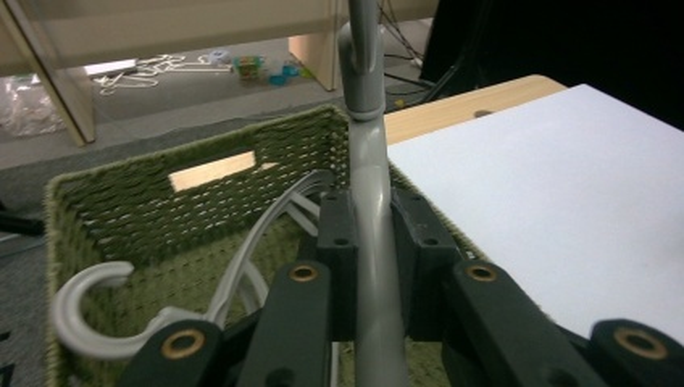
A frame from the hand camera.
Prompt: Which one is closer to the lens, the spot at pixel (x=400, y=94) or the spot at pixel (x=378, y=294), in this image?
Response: the spot at pixel (x=378, y=294)

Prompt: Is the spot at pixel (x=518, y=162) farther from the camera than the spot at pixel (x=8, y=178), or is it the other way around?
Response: the spot at pixel (x=8, y=178)

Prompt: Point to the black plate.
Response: no black plate visible

